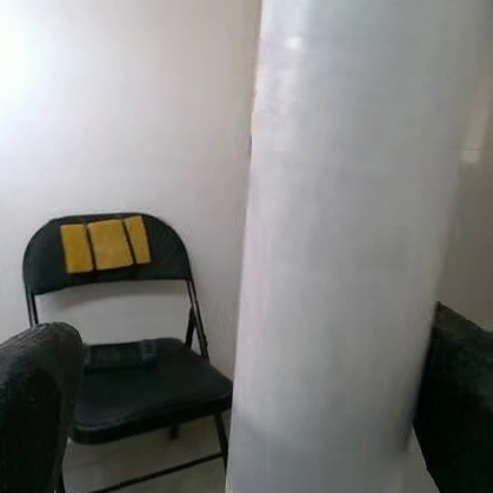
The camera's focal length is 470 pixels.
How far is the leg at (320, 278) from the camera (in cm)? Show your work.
True span ≈ 3.1 cm
Endpoints: (241, 271), (436, 289)
Apparent span = √((436 - 241)² + (289 - 271)²) = 196 px
Depth = focal length × true span / apparent span = 470 × 3.1 / 196 = 7.4 cm
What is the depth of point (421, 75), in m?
0.06
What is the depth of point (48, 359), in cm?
8.2
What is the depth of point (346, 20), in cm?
6.1
